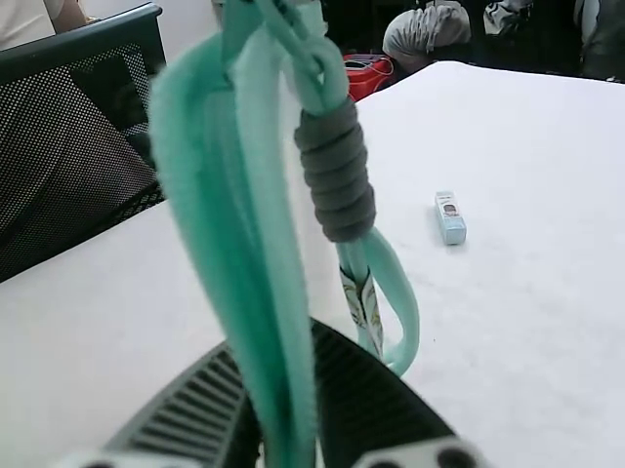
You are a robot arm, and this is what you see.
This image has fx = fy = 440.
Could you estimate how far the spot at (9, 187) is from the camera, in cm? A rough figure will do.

around 53 centimetres

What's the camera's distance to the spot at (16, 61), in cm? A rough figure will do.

around 46 centimetres

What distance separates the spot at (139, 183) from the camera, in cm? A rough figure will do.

around 65 centimetres

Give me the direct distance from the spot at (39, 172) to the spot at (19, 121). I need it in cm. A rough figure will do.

around 7 centimetres

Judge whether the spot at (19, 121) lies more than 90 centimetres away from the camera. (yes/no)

no

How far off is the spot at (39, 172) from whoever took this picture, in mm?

around 541 millimetres

